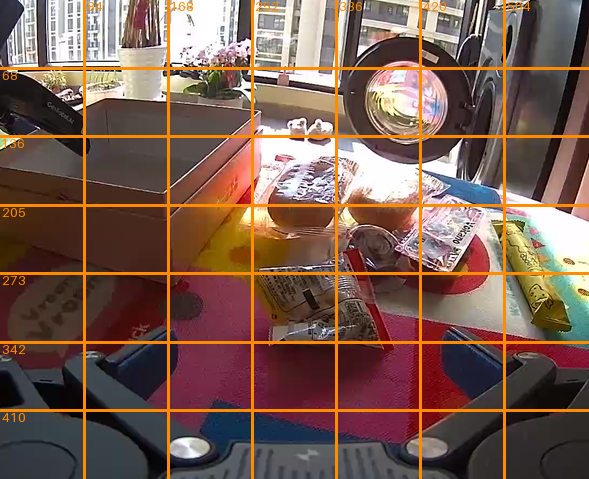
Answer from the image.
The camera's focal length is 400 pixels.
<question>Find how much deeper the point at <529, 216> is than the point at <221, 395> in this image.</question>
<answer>0.6 feet</answer>
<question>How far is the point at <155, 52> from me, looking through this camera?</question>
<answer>6.8 feet</answer>
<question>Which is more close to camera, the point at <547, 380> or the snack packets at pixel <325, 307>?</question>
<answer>the point at <547, 380></answer>
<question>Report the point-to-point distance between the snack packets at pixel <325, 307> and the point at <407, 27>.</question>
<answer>7.7 feet</answer>
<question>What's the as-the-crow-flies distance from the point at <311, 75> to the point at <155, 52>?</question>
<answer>3.2 feet</answer>
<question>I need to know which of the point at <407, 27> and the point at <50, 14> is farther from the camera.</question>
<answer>the point at <50, 14></answer>
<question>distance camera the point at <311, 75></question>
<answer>7.9 feet</answer>
